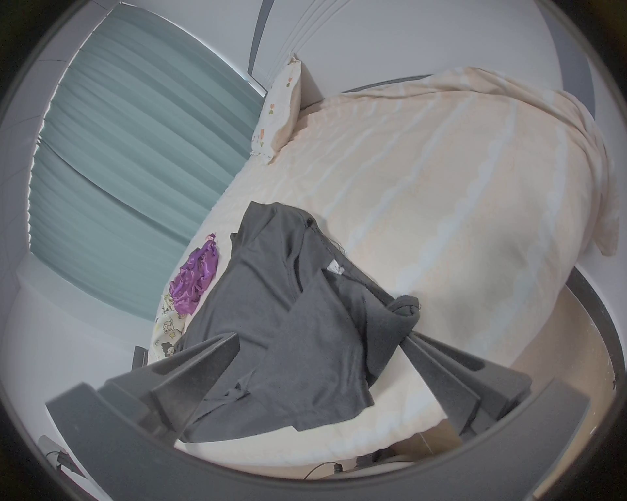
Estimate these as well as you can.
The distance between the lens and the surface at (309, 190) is 30.9 centimetres.
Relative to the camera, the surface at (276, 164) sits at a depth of 54.7 centimetres.
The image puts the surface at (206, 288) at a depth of 44.7 centimetres.
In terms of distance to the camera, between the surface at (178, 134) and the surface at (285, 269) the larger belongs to the surface at (178, 134).
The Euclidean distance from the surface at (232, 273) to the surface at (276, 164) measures 40.1 centimetres.
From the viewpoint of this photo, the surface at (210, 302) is 37.8 centimetres away.
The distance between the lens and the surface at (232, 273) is 36.2 centimetres.
